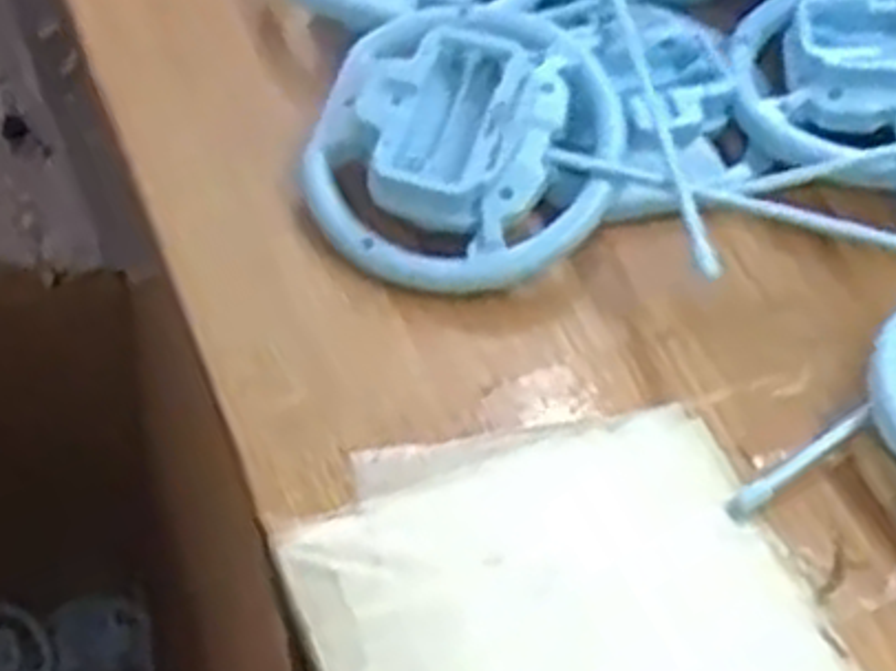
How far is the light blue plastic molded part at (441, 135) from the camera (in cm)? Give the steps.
Endpoints: (299, 155), (627, 155)
Actual span ≈ 10.8 cm
Span in the image = 627 − 299 = 328 px
Focal length ≈ 1500 px
Distance from the camera = focal length × actual span ÷ span in the image = 1500 × 10.8 ÷ 328 = 49.4 cm
